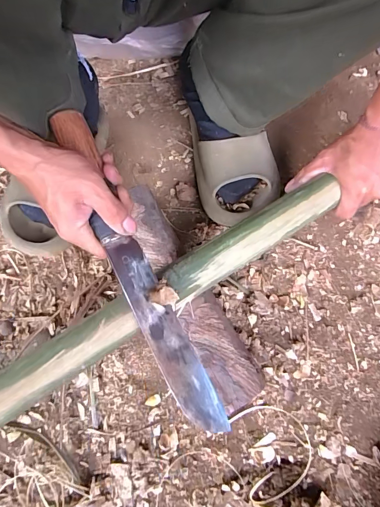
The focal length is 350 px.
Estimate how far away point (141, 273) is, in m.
0.327
